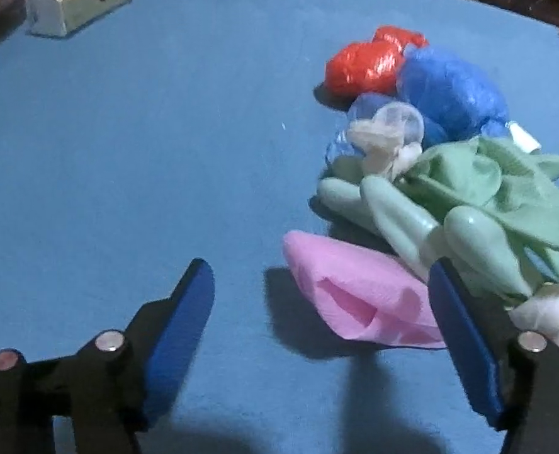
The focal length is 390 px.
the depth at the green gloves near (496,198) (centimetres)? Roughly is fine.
About 16 cm from the camera.
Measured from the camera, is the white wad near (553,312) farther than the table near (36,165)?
No
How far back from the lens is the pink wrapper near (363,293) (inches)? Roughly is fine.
Roughly 5 in from the viewpoint.
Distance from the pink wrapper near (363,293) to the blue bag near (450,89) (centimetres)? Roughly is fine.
approx 12 cm
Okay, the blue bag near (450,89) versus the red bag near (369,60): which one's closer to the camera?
I'd say the blue bag.
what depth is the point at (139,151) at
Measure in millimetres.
Roughly 229 mm.
